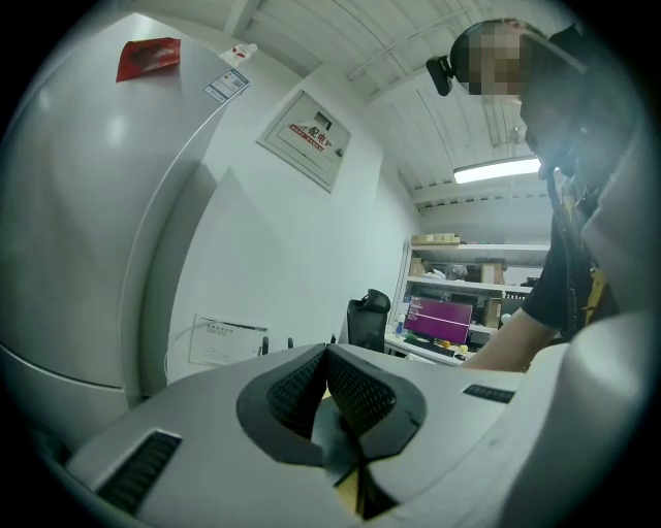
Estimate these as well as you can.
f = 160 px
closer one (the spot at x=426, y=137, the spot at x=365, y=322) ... The spot at x=365, y=322
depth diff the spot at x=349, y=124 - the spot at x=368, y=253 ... -0.5 metres
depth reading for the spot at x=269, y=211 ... 0.6 metres
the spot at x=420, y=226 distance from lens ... 2.4 metres
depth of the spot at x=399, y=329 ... 1.5 metres
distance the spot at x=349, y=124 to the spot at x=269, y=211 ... 1.0 metres
